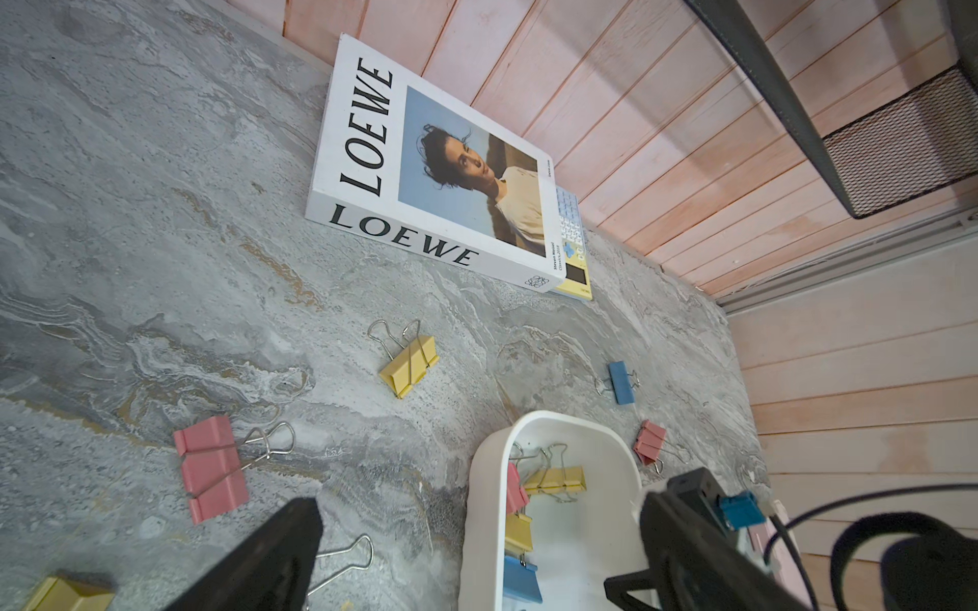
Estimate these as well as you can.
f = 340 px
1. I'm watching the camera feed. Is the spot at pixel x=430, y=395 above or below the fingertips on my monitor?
above
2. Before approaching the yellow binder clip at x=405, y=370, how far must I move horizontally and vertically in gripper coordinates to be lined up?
left: 0.060 m, then down: 0.075 m
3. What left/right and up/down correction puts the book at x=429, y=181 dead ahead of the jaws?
left: 0.047 m, then up: 0.046 m
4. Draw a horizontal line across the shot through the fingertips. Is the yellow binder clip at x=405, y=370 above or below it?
above
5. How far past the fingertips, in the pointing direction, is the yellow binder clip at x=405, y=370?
~0.164 m
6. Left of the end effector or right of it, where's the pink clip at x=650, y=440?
right
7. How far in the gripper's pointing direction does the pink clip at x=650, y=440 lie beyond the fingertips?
~0.250 m
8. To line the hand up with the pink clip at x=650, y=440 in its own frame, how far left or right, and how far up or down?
right: 0.211 m, then down: 0.237 m
